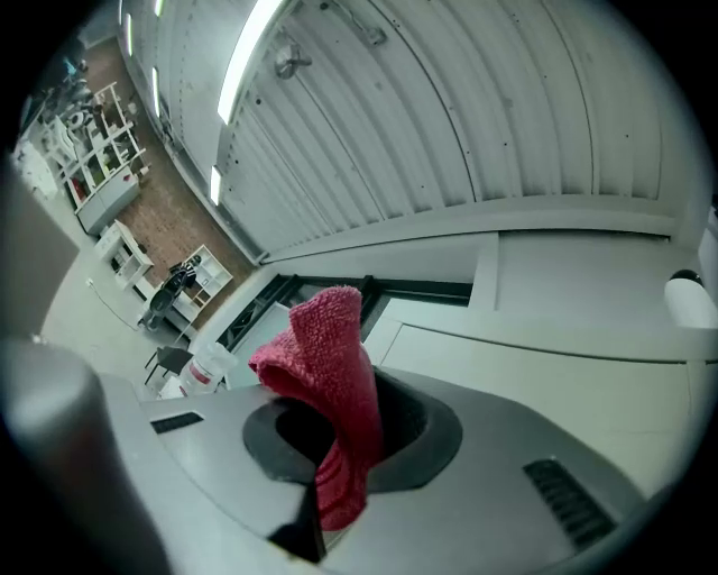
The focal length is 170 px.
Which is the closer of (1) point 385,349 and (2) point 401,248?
(1) point 385,349

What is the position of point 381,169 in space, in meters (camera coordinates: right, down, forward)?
(0.170, -0.825, 1.067)

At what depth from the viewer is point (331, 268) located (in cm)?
198.4

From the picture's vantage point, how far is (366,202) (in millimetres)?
1365

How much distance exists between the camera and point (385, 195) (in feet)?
4.045

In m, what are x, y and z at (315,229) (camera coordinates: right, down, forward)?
(-0.539, -0.705, 2.079)

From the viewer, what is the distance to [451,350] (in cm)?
12.0

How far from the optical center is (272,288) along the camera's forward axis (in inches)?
129.14

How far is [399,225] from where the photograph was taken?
1213 mm

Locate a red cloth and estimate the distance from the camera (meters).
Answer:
(328, 372), 0.059 meters

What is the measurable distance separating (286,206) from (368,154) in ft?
4.740

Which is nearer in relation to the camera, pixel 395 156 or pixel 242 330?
pixel 395 156

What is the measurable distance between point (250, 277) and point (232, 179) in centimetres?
226.1

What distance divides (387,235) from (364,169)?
53.7cm

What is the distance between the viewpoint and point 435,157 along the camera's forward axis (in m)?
0.826

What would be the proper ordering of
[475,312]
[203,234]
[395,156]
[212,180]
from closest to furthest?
[475,312] < [395,156] < [212,180] < [203,234]

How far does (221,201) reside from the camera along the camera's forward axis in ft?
10.535

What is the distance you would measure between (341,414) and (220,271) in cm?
478.6
